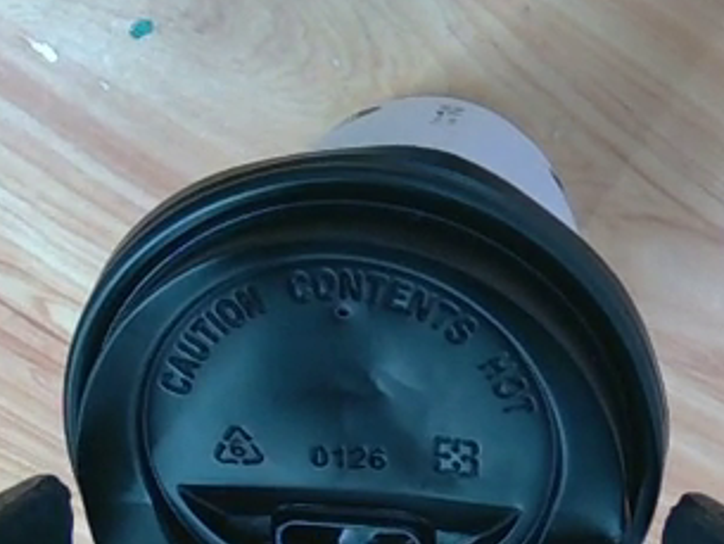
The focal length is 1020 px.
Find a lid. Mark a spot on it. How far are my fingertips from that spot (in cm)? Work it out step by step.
Where the fingertips would meet: pixel (364, 504), depth ~ 14.9 cm
Lid: pixel (369, 416), depth ~ 13.9 cm
Ahead = object depth - fingertip depth = 13.9 - 14.9 = -1.0 cm
Right of the fingertips ~ 0.1 cm
Down from the fingertips ~ -1.3 cm
Distance = sqrt(ahead**2 + right**2 + down**2) = sqrt((-1.0)**2 + 0.1**2 + (-1.3)**2) = 1.6 cm
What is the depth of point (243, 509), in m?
0.149
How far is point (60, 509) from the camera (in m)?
0.141
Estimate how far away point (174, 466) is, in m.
0.146
